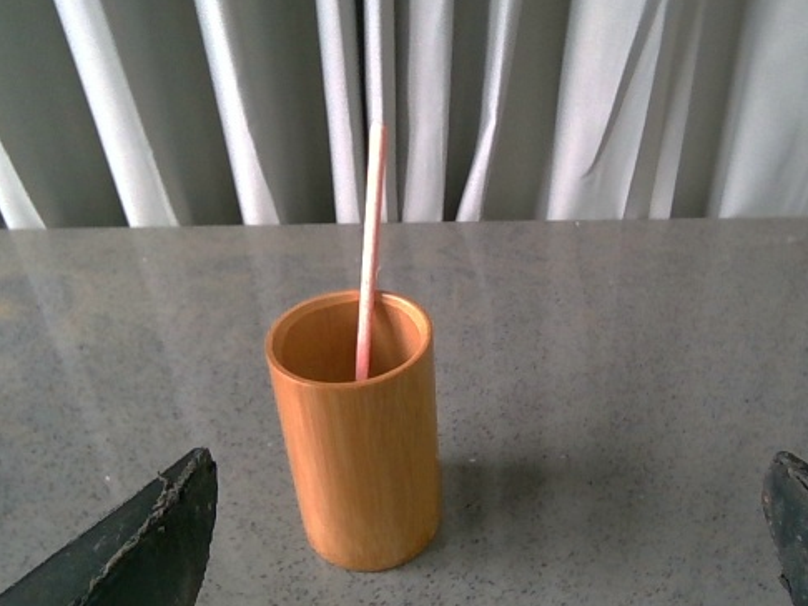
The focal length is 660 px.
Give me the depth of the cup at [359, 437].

30.2 centimetres

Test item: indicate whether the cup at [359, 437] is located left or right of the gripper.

Left

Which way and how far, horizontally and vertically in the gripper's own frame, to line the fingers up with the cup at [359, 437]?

Left: 4.3 centimetres and down: 12.8 centimetres

